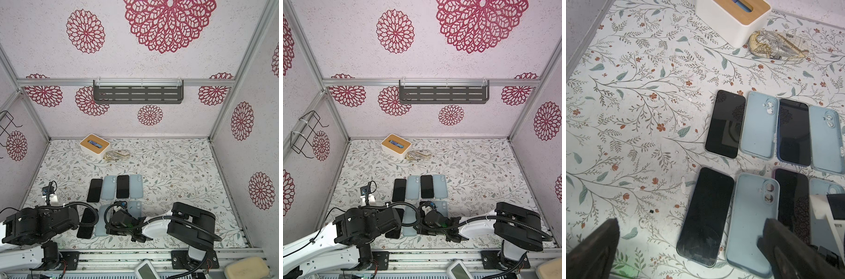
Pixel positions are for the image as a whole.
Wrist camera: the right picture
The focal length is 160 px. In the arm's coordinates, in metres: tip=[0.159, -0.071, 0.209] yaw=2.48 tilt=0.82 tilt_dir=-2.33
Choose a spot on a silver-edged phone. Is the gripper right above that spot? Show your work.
Silver-edged phone: at (725, 124)
Going straight down, the gripper lands at: (682, 207)
Error right in the picture ~ 0.089 m
Error up in the picture ~ 0.158 m
Picture right, in the arm's axes = (cos(yaw), sin(yaw)) = (cos(2.48), sin(2.48)) = (-0.789, 0.614)
Picture up, in the arm's axes = (-sin(yaw), cos(yaw)) = (-0.614, -0.789)
Move = error right * picture right + error up * picture up = 0.089 * (-0.789, 0.614) + 0.158 * (-0.614, -0.789) = (-0.167, -0.070) m
Goal = tip + move = (0.159, -0.071) + (-0.167, -0.070) = (-0.008, -0.141) m
Distance to move = sqrt((-0.167)**2 + (-0.070)**2) = 0.181 m
Lined up (within 0.02 m)? 0.181 >= 0.02, so no
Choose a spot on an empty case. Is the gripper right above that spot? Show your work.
Empty case: at (749, 217)
Going straight down, the gripper lands at: (682, 207)
Error right in the picture ~ 0.125 m
Error up in the picture ~ -0.017 m
Picture right, in the arm's axes = (cos(yaw), sin(yaw)) = (cos(2.48), sin(2.48)) = (-0.789, 0.614)
Picture up, in the arm's axes = (-sin(yaw), cos(yaw)) = (-0.614, -0.789)
Move = error right * picture right + error up * picture up = 0.125 * (-0.789, 0.614) + (-0.017) * (-0.614, -0.789) = (-0.088, 0.090) m
Goal = tip + move = (0.159, -0.071) + (-0.088, 0.090) = (0.071, 0.019) m
Distance to move = sqrt((-0.088)**2 + 0.090**2) = 0.126 m
Lined up (within 0.02 m)? 0.126 >= 0.02, so no
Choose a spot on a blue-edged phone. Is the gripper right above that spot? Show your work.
Blue-edged phone: at (794, 133)
Going straight down, the gripper lands at: (682, 207)
Error right in the picture ~ 0.244 m
Error up in the picture ~ 0.142 m
Picture right, in the arm's axes = (cos(yaw), sin(yaw)) = (cos(2.48), sin(2.48)) = (-0.789, 0.614)
Picture up, in the arm's axes = (-sin(yaw), cos(yaw)) = (-0.614, -0.789)
Move = error right * picture right + error up * picture up = 0.244 * (-0.789, 0.614) + 0.142 * (-0.614, -0.789) = (-0.280, 0.038) m
Goal = tip + move = (0.159, -0.071) + (-0.280, 0.038) = (-0.121, -0.033) m
Distance to move = sqrt((-0.280)**2 + 0.038**2) = 0.283 m
Lined up (within 0.02 m)? 0.283 >= 0.02, so no
